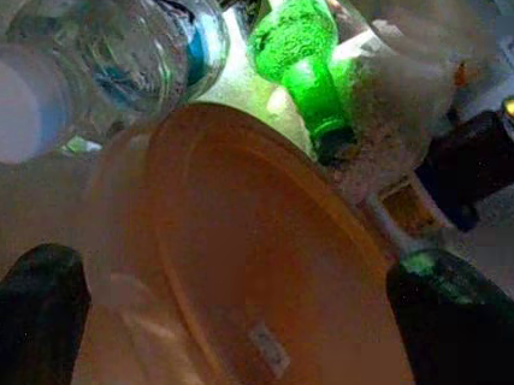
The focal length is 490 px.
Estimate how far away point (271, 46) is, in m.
0.328
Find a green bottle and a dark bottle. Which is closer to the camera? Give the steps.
Green bottle: at (297, 48), depth ≈ 32.8 cm
Dark bottle: at (477, 155), depth ≈ 39.8 cm
Compare the depths: 32.8 < 39.8
Closer to the camera: green bottle
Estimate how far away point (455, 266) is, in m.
0.088
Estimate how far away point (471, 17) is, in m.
0.303
